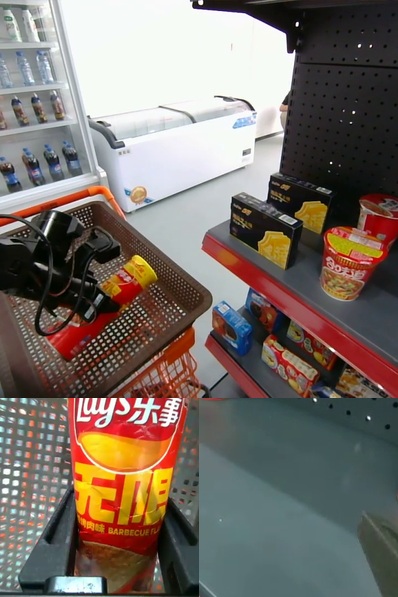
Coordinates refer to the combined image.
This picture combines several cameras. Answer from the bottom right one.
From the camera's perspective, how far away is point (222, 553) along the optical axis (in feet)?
0.81

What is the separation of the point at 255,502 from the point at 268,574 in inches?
3.28

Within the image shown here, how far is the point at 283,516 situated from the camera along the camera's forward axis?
29.4cm

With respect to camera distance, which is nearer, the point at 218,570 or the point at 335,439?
the point at 218,570

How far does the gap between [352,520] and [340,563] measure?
0.06 metres

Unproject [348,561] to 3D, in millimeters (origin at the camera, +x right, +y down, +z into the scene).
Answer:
(36, 49, 266)

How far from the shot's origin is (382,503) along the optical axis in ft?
1.09

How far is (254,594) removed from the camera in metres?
0.22

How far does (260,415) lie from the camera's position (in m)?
0.44

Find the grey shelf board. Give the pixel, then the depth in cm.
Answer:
[224, 529], 26.6 cm

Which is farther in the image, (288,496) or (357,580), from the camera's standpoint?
(288,496)

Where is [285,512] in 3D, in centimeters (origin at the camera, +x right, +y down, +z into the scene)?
(-1.2, 1.3, 29.9)

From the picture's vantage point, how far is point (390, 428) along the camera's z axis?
423 mm

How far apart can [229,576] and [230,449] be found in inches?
7.02

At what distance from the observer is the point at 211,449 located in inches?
14.23

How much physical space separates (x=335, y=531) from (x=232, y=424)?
0.21 meters

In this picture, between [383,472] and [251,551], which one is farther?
[383,472]

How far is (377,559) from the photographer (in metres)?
0.12
